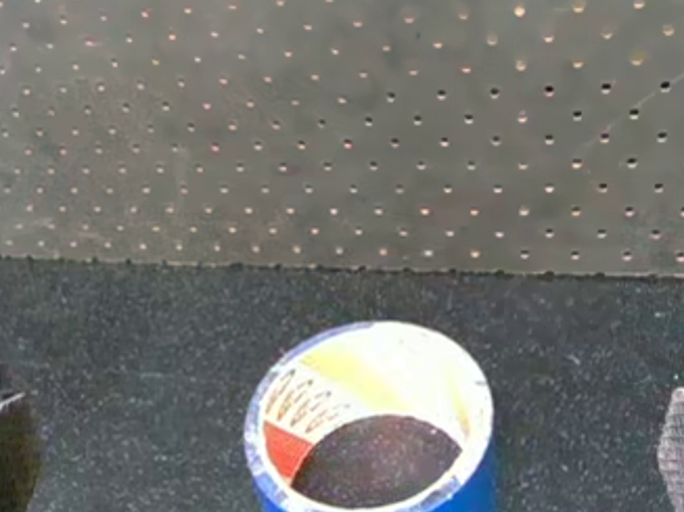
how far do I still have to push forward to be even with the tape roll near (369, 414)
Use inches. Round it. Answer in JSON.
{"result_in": 6}
